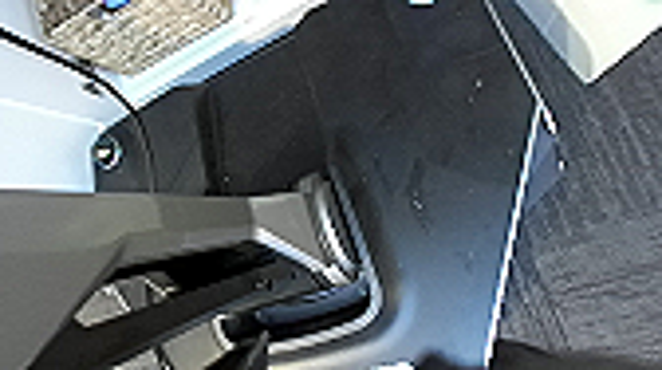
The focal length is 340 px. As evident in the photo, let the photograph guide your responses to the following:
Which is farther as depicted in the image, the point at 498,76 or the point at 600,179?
the point at 600,179

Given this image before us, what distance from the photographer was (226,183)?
52.1 centimetres

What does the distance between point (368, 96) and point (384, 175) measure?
10.4 centimetres

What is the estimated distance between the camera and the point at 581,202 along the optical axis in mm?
595

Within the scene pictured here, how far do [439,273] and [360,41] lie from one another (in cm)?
30.5

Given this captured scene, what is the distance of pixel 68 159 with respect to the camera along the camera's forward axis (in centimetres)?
62.9

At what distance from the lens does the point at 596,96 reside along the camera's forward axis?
0.593 m

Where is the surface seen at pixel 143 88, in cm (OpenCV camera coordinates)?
(-41.9, -23.4, 81.0)

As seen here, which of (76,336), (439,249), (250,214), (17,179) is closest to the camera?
(76,336)

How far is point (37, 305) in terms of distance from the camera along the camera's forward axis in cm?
12.1

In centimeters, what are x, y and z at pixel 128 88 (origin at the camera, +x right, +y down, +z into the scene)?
(-45.8, -23.4, 81.2)

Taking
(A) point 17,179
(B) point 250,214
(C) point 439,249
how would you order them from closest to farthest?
(B) point 250,214 < (C) point 439,249 < (A) point 17,179

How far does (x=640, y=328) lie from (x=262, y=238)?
0.664 m

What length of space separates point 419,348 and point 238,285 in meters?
0.232

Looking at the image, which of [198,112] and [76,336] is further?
[198,112]

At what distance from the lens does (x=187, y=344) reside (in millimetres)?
472

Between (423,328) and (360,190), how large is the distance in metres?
0.167

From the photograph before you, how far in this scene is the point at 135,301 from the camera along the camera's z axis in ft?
1.688

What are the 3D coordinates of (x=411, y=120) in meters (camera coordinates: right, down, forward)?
(0.106, -0.080, 0.409)

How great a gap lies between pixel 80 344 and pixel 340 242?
24.3 centimetres

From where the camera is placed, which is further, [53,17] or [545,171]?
[53,17]

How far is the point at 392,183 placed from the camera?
405 millimetres

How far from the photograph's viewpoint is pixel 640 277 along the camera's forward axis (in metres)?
0.562
